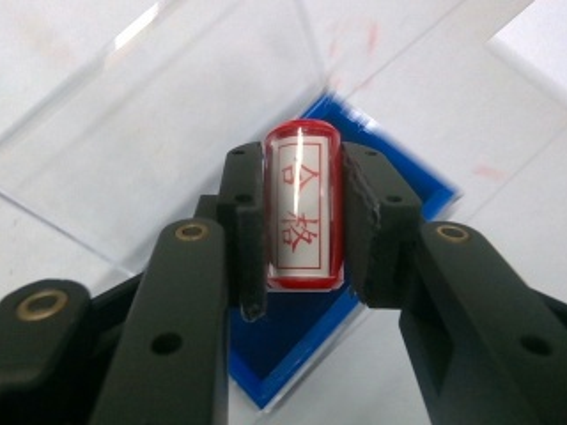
Relative to the camera, the red stamp @ [303, 208] sits at a depth of 10.5 cm.
The surface at [195, 294] sits 6.3 cm from the camera.
The z-distance from the camera to the surface at [261, 270] is 8.8 cm.
The estimated depth of the surface at [422, 300] from the camera is 8.0 cm.
